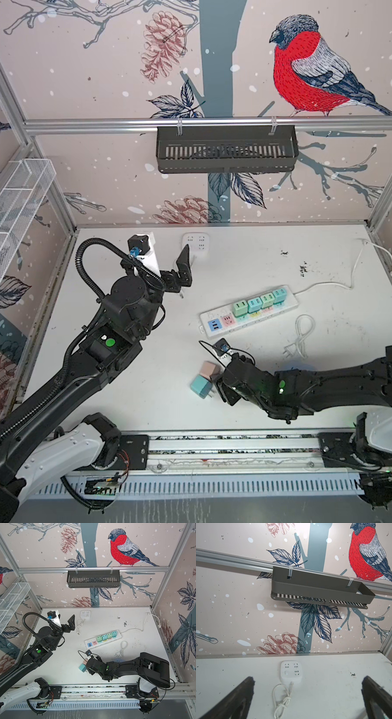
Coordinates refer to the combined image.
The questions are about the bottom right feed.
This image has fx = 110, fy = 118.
The along-axis distance from the fingertips to the square white socket block @ (291, 671) works out to 28.0 cm.
Lining my fingers up with the square white socket block @ (291, 671) takes a sideways move of 6.7 cm to the left.
